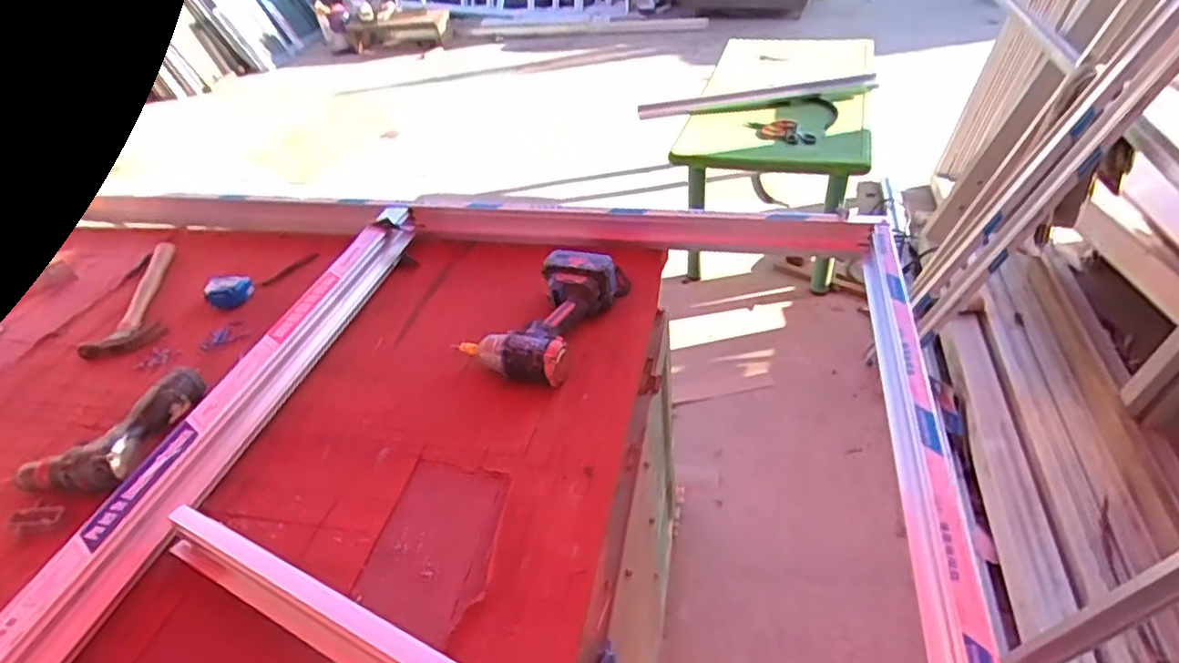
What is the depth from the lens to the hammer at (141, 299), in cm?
119.7
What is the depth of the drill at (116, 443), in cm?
90.9
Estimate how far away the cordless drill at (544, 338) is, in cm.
103.4
